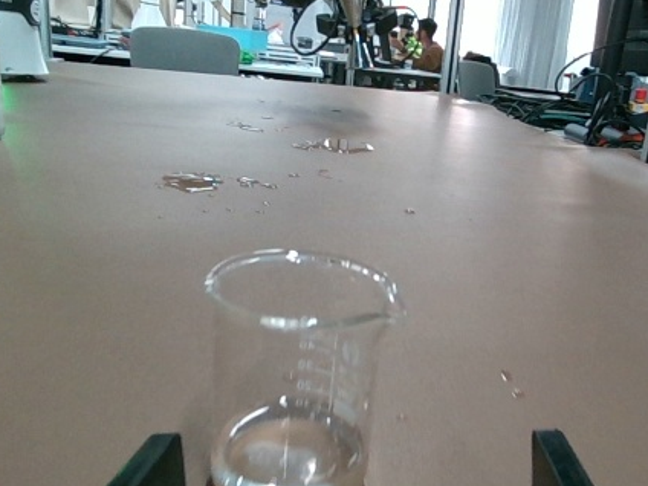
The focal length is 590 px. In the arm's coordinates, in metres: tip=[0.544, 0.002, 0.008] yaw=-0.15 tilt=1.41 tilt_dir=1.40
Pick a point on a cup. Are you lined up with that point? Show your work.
Cup: at (268, 425)
Where the gripper would land if lowered vertically: (355, 481)
Offset right in the image ≈ -0.027 m
Offset up in the image ≈ 0.013 m
Image right, in the arm's axes = (cos(yaw), sin(yaw)) = (cos(-0.15), sin(-0.15)) = (0.989, -0.149)
Image up, in the arm's axes = (-sin(yaw), cos(yaw)) = (0.149, 0.989)
Move = offset right × image right + offset up × image up = -0.027 × (0.989, -0.149) + 0.013 × (0.149, 0.989) = (-0.025, 0.017) m
Target = tip + move = (0.544, 0.002) + (-0.025, 0.017) = (0.519, 0.019) m
Distance to move = √((-0.025)² + 0.017²) = 0.030 m
Lined up (within 0.02 m)? 0.030 ≥ 0.02, so no
